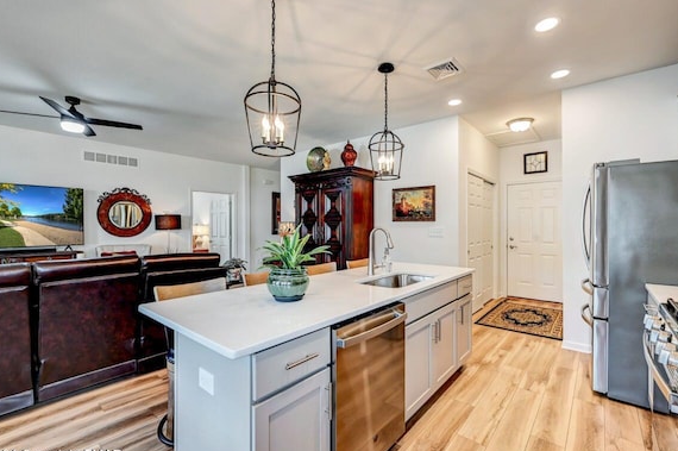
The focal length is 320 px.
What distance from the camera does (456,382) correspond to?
2.62 m

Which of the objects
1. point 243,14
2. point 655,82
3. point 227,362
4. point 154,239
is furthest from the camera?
point 154,239

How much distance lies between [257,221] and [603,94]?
22.2ft

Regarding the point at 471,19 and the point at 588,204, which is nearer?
the point at 471,19

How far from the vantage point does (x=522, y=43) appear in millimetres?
2413

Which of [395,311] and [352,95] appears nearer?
[395,311]

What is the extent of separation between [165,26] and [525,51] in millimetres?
2746

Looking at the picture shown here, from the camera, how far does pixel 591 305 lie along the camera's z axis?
7.87ft

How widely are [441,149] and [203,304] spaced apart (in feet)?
11.5

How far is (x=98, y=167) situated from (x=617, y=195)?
703cm

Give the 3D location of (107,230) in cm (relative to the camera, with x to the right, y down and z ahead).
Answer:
(-397, 8, 570)

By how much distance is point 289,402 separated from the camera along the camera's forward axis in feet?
4.18

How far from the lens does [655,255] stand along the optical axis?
204 centimetres

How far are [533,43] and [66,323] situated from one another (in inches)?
162

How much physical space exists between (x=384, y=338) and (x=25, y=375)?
2.54m

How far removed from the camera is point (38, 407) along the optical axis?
7.86ft

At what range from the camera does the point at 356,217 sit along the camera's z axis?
15.0 feet

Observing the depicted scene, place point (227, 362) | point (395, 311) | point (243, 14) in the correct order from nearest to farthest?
point (227, 362)
point (395, 311)
point (243, 14)

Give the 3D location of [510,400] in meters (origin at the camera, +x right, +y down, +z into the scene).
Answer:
(1.29, 1.31, 2.34)

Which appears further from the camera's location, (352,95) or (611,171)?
(352,95)

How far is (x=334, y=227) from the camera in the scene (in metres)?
4.72

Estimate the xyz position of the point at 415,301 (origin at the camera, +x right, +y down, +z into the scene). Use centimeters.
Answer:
(50, 49, 205)

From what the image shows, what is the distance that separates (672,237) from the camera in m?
1.99
